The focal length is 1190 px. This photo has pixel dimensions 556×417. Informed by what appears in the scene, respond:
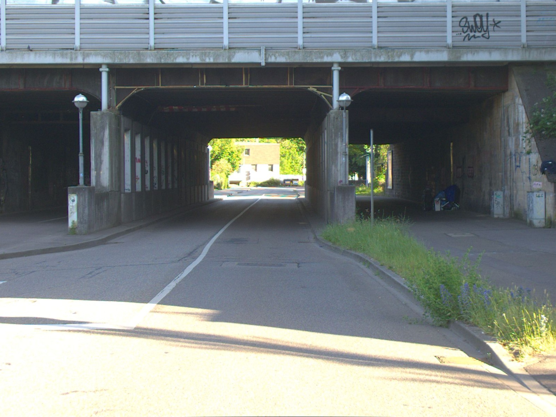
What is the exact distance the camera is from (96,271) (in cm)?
2165

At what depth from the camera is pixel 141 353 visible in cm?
1100

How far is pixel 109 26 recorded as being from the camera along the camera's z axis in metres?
40.1

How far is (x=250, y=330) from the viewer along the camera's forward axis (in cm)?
1284

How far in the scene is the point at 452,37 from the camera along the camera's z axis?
39936 millimetres

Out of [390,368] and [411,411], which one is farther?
[390,368]

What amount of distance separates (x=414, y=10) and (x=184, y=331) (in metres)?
28.9

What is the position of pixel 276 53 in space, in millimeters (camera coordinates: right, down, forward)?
(-50, -5154, 39790)

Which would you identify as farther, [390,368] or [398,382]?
[390,368]

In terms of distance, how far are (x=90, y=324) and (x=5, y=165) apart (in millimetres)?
37488

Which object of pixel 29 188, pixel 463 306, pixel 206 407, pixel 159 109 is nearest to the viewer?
pixel 206 407

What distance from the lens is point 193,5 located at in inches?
1578

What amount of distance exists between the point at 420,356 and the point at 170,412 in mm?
3825

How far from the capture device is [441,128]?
58200mm

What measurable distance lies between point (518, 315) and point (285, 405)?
14.9 ft

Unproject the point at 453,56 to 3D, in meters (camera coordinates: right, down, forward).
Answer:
(5.86, -5.04, 39.68)

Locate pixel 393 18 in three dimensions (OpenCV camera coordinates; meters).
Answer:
(3.86, -6.34, 39.93)

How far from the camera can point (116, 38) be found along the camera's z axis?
40.2m

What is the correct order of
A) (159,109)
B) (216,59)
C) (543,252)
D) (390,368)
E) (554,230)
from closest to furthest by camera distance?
1. (390,368)
2. (543,252)
3. (554,230)
4. (216,59)
5. (159,109)

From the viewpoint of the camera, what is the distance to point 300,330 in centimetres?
1302

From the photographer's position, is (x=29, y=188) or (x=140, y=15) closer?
(x=140, y=15)

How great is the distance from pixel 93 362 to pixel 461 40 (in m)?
31.2

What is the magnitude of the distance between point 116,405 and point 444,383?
9.41 ft
